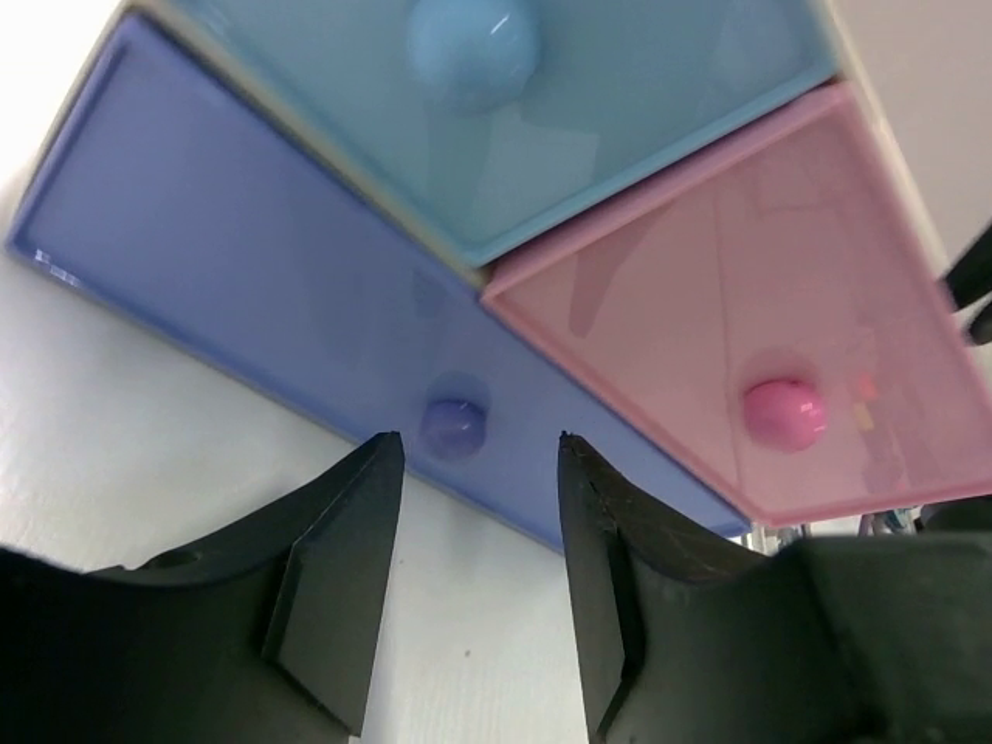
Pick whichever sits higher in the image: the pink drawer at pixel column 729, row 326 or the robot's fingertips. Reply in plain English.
The pink drawer at pixel column 729, row 326 is higher in the image.
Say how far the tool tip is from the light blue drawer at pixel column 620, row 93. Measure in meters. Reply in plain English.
The distance separating the light blue drawer at pixel column 620, row 93 from the fingertips is 0.09 meters.
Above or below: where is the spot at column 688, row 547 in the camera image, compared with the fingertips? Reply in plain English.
In the camera image, the spot at column 688, row 547 is below the fingertips.
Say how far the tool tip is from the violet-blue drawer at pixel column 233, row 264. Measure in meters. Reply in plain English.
The distance separating the violet-blue drawer at pixel column 233, row 264 from the fingertips is 0.07 meters.
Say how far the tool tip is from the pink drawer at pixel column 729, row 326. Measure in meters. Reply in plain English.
The distance separating the pink drawer at pixel column 729, row 326 from the fingertips is 0.07 meters.
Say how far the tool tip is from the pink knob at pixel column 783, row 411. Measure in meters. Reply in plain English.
The distance separating the pink knob at pixel column 783, row 411 from the fingertips is 0.07 meters.
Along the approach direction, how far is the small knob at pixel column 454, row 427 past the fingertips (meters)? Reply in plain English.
The forward distance from the fingertips along the approach axis to the small knob at pixel column 454, row 427 is 0.02 meters.
